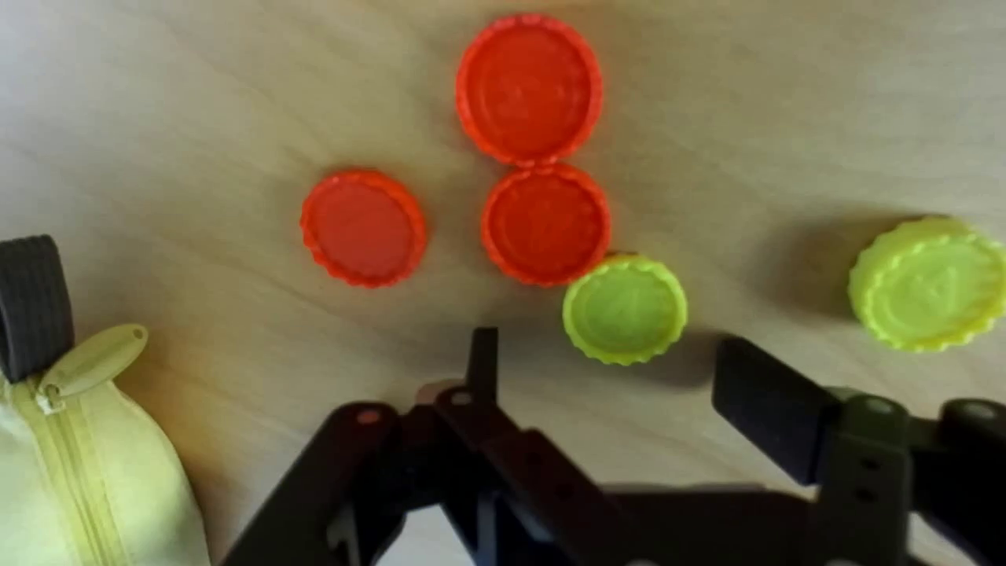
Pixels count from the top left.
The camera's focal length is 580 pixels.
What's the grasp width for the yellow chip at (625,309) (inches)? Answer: 1.3 in.
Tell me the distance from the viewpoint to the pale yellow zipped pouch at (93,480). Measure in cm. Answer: 16.9 cm.
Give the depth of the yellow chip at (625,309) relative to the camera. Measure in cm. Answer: 15.1 cm.
